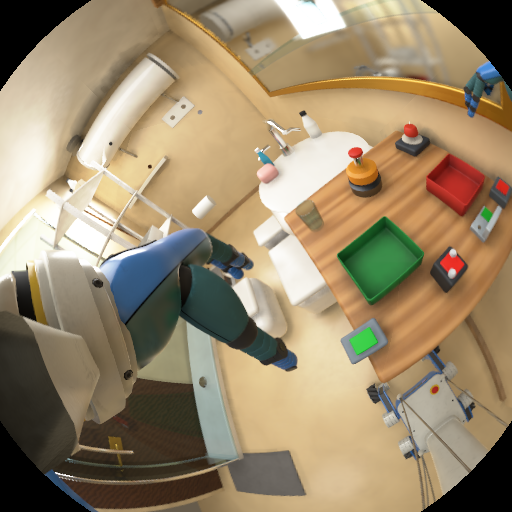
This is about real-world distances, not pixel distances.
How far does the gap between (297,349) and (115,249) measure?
221.4 cm

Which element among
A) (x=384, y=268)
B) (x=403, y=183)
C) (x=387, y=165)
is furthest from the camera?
(x=387, y=165)

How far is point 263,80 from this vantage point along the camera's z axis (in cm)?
86.6

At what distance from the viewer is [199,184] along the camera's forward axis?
7.408 ft

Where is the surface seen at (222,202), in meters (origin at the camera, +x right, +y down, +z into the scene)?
(-0.483, -0.772, 2.540)

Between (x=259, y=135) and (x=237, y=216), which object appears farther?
(x=237, y=216)

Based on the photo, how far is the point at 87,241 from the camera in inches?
56.72

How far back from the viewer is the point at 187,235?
4.19 inches

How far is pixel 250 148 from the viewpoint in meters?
2.098

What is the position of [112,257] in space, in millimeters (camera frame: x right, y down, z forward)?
(-61, 1, 61)

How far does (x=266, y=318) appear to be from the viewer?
1.131m

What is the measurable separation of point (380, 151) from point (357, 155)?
23.1 centimetres

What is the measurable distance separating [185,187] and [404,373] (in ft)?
9.447

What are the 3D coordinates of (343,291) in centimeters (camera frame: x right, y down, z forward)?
(19.3, 7.8, 36.8)

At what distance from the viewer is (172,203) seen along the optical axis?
2320 millimetres

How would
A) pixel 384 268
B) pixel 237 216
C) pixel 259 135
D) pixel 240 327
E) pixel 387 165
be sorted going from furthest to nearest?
pixel 237 216 → pixel 259 135 → pixel 387 165 → pixel 384 268 → pixel 240 327

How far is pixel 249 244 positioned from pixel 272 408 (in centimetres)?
164.9

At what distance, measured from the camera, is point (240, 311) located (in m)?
0.094

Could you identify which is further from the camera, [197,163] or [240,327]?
[197,163]

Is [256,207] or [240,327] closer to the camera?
[240,327]

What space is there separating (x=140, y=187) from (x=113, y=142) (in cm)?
79.5

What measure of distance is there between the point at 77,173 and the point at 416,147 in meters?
3.249

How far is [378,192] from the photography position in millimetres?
406
